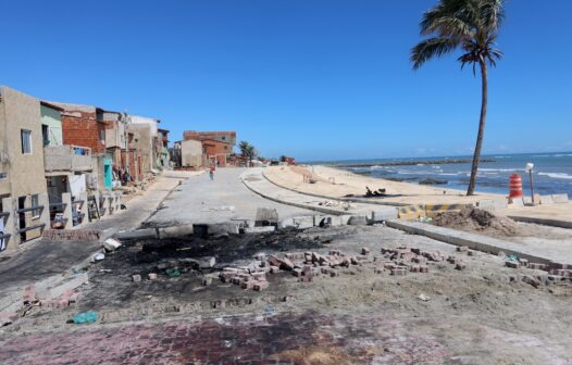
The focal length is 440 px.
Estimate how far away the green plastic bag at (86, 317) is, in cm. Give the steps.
Edge pixels: (71, 318), (98, 316)
True size ≈ 37.0 cm
Apparent size = √((98 − 71)² + (318 − 316)²) = 27 px
Depth = focal length × true size ÷ apparent size = 440 × 37.0 ÷ 27 = 603.0 cm
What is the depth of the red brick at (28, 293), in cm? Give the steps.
Edge pixels: (29, 285), (29, 303)
True size ≈ 29.6 cm
Apparent size = 303 − 285 = 18 px
Depth = focal length × true size ÷ apparent size = 440 × 29.6 ÷ 18 = 723.6 cm
